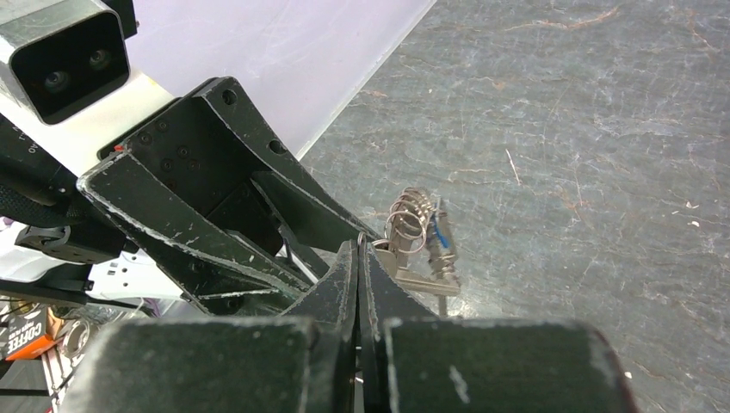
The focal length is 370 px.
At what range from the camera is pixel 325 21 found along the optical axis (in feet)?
2.41

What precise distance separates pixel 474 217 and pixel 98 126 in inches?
19.91

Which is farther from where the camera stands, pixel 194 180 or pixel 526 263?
pixel 526 263

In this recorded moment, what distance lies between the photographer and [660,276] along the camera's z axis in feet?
1.46

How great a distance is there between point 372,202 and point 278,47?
0.34 meters

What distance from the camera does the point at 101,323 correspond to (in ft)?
2.67

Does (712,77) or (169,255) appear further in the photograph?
(712,77)

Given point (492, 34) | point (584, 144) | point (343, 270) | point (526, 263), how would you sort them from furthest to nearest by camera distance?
point (492, 34) > point (584, 144) > point (526, 263) > point (343, 270)

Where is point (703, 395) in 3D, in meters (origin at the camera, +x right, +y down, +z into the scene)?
(0.358, 0.198, 0.388)

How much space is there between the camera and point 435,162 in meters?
0.64

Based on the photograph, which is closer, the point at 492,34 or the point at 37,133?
the point at 37,133

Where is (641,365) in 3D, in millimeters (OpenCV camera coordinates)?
(317, 180, 418)

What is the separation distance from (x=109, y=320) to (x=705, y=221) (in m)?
1.07

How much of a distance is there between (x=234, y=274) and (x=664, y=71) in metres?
0.67

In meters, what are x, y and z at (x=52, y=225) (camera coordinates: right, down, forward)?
(-0.209, 0.013, 0.247)

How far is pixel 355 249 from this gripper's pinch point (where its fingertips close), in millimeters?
16

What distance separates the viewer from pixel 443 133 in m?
0.66

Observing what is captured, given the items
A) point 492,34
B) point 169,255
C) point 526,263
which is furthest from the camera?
point 492,34

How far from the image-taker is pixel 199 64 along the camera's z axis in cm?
62.2

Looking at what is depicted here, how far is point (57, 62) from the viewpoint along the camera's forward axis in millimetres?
136

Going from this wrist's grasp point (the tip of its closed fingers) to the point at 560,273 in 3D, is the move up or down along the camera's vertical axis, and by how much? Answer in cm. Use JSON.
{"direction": "down", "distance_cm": 7.0}

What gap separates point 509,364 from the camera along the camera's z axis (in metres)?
0.03

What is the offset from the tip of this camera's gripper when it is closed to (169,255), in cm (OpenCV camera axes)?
(-8.5, 0.4, 1.6)

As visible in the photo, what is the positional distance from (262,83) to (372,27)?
284 millimetres

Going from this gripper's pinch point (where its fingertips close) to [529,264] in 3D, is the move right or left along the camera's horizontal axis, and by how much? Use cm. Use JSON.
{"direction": "right", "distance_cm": 23.2}

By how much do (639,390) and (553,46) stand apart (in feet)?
1.76

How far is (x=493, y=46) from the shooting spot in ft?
2.27
